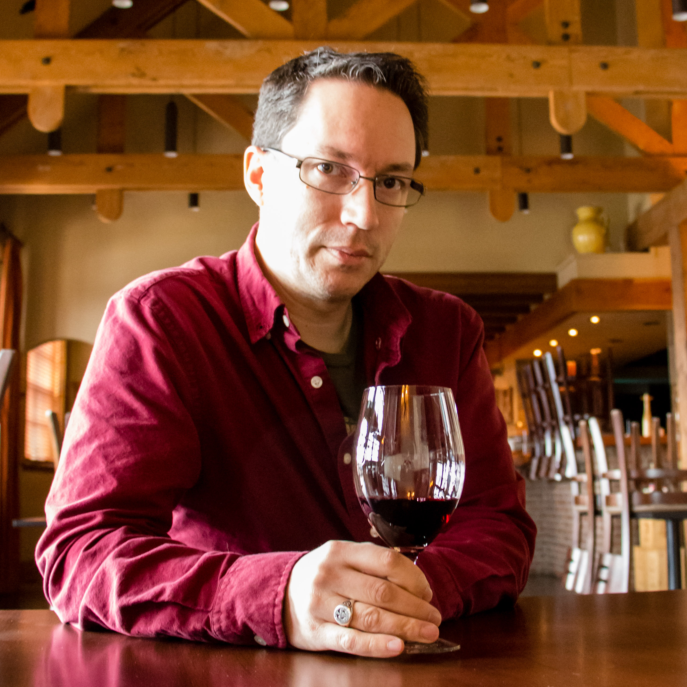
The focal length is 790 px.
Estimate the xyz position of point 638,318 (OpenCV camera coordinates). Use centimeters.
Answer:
(334, -28, 898)

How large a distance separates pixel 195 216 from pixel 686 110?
16.8 feet

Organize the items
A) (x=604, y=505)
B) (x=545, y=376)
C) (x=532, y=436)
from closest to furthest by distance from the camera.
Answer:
(x=604, y=505) → (x=545, y=376) → (x=532, y=436)

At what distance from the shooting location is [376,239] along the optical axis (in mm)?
1110

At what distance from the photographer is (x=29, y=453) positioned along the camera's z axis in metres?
8.34

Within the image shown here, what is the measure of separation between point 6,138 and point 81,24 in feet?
4.55

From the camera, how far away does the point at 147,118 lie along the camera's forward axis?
8.94 m

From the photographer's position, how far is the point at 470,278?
8.79 meters

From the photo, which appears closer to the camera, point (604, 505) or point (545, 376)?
point (604, 505)

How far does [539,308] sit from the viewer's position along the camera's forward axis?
31.6 ft

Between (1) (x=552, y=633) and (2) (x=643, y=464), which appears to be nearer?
(1) (x=552, y=633)

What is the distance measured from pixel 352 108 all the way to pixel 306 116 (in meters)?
0.08

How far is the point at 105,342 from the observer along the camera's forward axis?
101 cm

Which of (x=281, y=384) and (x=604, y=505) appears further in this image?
(x=604, y=505)

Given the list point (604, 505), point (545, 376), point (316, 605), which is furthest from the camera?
point (545, 376)

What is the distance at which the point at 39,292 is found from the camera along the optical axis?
28.3ft

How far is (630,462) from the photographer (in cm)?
422

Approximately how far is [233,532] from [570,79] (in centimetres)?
421

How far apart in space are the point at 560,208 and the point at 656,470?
235 inches

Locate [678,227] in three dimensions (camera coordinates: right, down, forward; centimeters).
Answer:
(283, -98, 671)

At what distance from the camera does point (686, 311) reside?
6.27m

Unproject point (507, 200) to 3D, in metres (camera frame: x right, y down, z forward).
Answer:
(1.44, -1.25, 6.97)

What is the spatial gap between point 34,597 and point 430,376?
6349 mm
